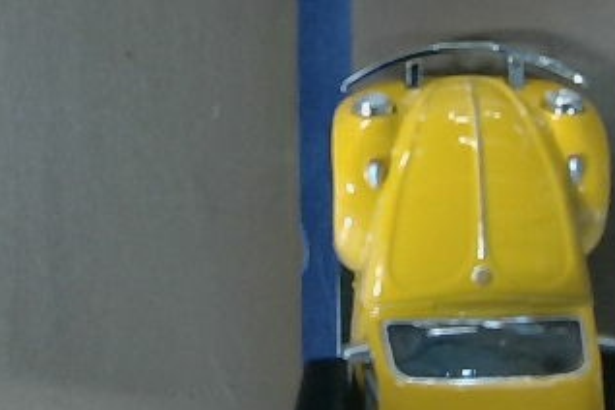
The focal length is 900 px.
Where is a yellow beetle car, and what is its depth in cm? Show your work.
Pixel: (470, 163)
Edge pixels: (354, 298), (590, 298)
Size in the image = 590 - 354 = 236 px
Actual size ~ 3.7 cm
Distance = focal length * actual size / size in the image = 900 * 3.7 / 236 = 14.1 cm
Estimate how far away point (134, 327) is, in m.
0.17
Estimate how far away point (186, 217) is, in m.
0.17
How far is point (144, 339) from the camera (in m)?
0.17
